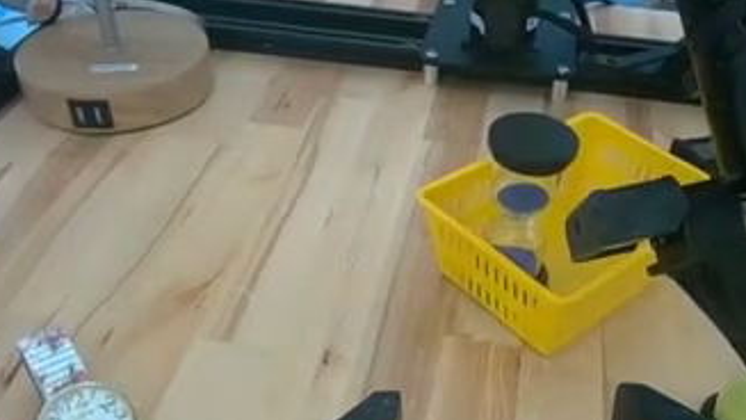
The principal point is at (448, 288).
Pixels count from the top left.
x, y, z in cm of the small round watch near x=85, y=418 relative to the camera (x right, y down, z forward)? (-16.1, 5.8, 32.8)
